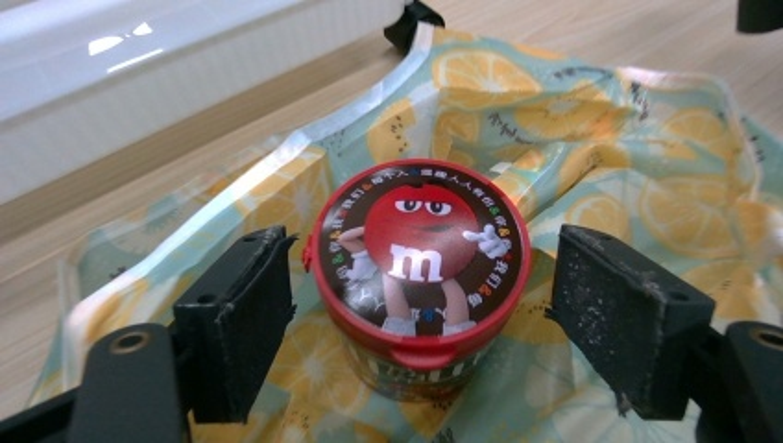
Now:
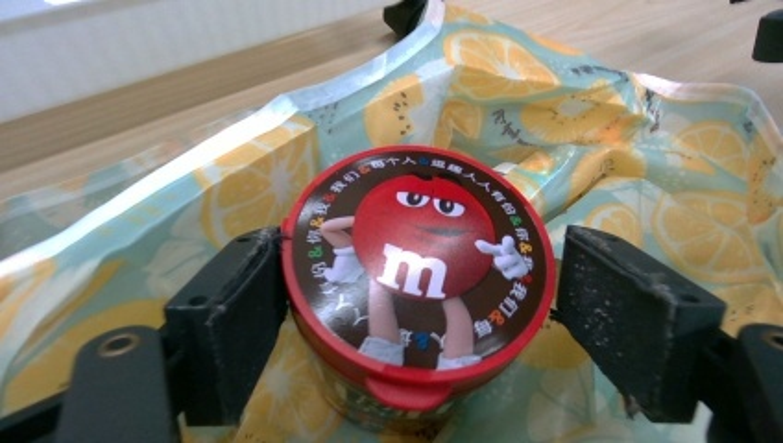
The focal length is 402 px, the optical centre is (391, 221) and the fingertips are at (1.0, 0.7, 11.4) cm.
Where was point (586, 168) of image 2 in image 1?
[572, 164]
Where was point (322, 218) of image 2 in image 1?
[339, 231]
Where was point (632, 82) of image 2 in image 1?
[617, 77]
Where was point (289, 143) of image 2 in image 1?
[306, 170]
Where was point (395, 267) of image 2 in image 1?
[401, 262]
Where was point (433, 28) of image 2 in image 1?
[422, 53]
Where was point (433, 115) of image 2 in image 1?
[426, 132]
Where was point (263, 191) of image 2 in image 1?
[289, 212]
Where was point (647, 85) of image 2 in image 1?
[633, 78]
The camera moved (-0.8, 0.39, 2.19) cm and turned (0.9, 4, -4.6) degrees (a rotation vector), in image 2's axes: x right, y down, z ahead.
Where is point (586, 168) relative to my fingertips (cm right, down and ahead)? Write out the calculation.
In image 1: (572, 164)
Lens distortion: small
Corrected for the turn = (572, 164) rotated by (-0.9, -4, 4.6) degrees = (543, 185)
Disparity in x = 543 − 586 = -43 px
Pixels from centre = 543 − 391 = 152 px
Depth = (focal length × move right − pixels from centre × move ahead) ÷ disparity = (402 × (-0.8) − 152 × 2.19) ÷ (-43) = (-321.6 − 332.88) ÷ (-43) = -654.48 ÷ (-43) = 15.2 cm
Right of the camera = (x − centre x) × depth ÷ focal length = (586 − 391) × 15.2 ÷ 402 = 7.4 cm
Down from the camera = (y − centre y) × depth ÷ focal length = (168 − 221) × 15.2 ÷ 402 = -2.0 cm
Offset = (right, down, depth) − fingertips = (7.4, -2.0, 15.2) − (1.0, 0.7, 11.4) = (6.4, -2.7, 3.8) cm
If I closed now, would that point be between the fingertips? no
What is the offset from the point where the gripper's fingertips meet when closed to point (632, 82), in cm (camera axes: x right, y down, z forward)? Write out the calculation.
In image 1: (617, 77)
Lens distortion: small
Corrected for the turn = (617, 77) rotated by (-0.9, -4, 4.6) degrees = (590, 106)
Disparity in x = 590 − 632 = -42 px
Pixels from centre = 590 − 391 = 199 px
Depth = (focal length × move right − pixels from centre × move ahead) ÷ disparity = (402 × (-0.8) − 199 × 2.19) ÷ (-42) = (-321.6 − 435.81) ÷ (-42) = -757.41 ÷ (-42) = 18.0 cm
Right of the camera = (x − centre x) × depth ÷ focal length = (632 − 391) × 18.0 ÷ 402 = 10.8 cm
Down from the camera = (y − centre y) × depth ÷ focal length = (82 − 221) × 18.0 ÷ 402 = -6.2 cm
Offset = (right, down, depth) − fingertips = (10.8, -6.2, 18.0) − (1.0, 0.7, 11.4) = (9.8, -6.9, 6.6) cm
If I closed now, would that point be between the fingertips? no
